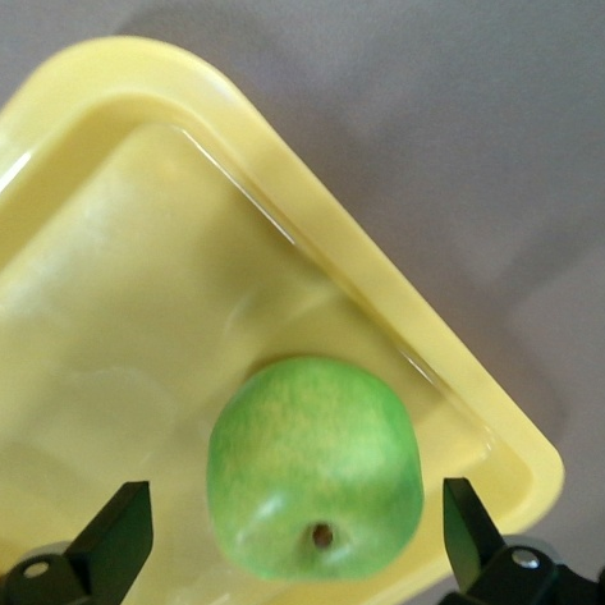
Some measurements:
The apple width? 3.0 inches.
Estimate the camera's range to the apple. 6.1 inches.
